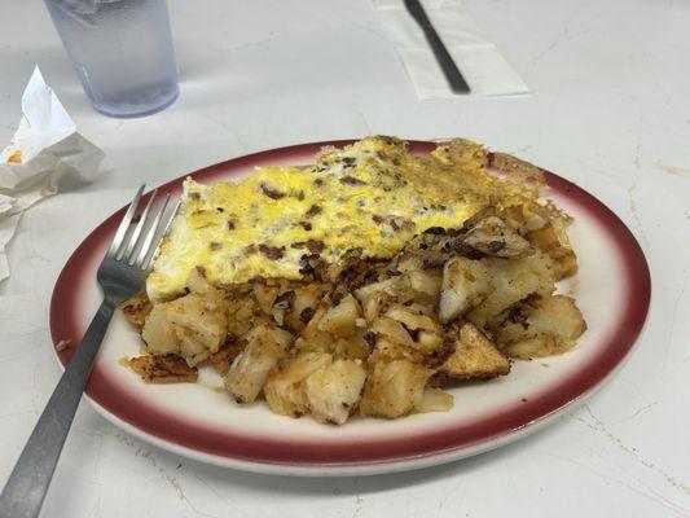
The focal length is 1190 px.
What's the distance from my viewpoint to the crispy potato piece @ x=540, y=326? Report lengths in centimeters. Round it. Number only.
57
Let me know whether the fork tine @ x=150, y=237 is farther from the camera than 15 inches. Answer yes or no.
Yes
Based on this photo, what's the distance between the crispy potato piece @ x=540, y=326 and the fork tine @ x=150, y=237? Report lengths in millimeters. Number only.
220
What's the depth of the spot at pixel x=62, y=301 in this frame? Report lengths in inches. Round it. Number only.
24
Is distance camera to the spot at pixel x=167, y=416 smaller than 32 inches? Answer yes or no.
Yes
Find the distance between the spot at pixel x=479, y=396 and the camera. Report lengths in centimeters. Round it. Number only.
54
